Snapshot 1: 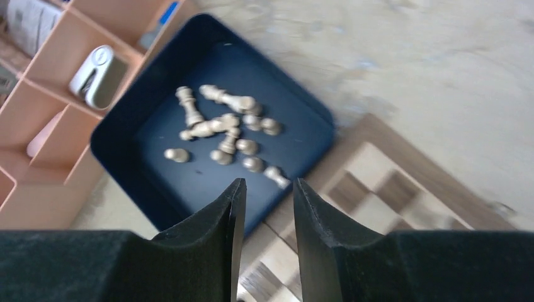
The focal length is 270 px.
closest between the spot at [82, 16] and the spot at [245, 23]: the spot at [82, 16]
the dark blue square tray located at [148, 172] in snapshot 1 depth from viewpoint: 31.8 cm
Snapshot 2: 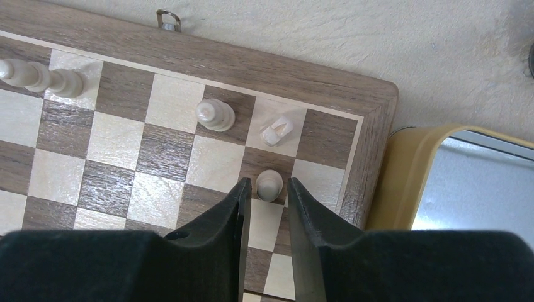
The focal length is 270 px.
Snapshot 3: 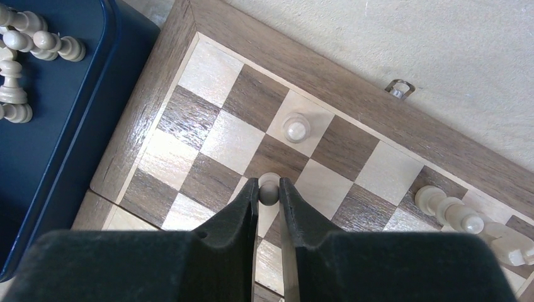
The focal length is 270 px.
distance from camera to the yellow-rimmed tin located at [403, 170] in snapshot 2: 15.0 cm
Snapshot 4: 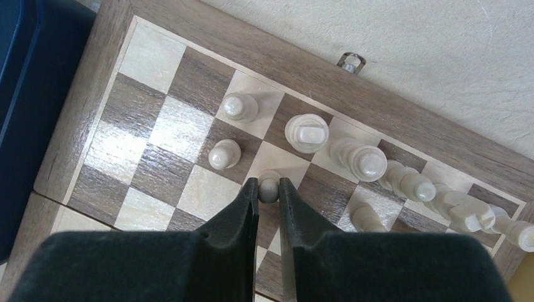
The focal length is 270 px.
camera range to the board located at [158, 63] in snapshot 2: 15.9 cm
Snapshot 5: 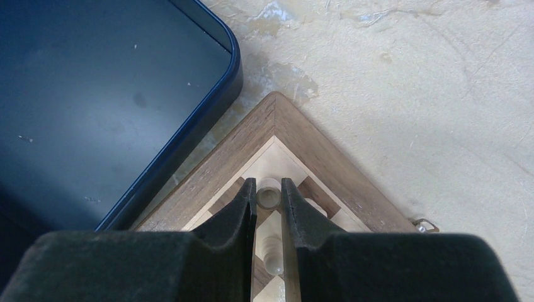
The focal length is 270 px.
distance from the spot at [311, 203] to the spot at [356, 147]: 5.9 cm
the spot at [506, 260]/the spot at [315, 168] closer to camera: the spot at [315, 168]
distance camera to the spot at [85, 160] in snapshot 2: 16.3 cm
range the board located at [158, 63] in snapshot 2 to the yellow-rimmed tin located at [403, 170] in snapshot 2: 15.3 cm
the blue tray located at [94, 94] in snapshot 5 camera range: 18.5 cm
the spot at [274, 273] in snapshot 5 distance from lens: 16.8 cm
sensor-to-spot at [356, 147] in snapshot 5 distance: 20.2 cm
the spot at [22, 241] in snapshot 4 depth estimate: 17.0 cm
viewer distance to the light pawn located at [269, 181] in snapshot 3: 14.9 cm
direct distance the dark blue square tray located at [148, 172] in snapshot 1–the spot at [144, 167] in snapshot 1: 0.8 cm
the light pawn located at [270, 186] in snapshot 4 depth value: 13.7 cm
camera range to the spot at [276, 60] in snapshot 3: 16.0 cm
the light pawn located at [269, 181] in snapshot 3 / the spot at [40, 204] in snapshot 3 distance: 12.7 cm
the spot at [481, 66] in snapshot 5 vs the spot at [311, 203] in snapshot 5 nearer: the spot at [311, 203] in snapshot 5
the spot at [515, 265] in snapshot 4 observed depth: 16.5 cm
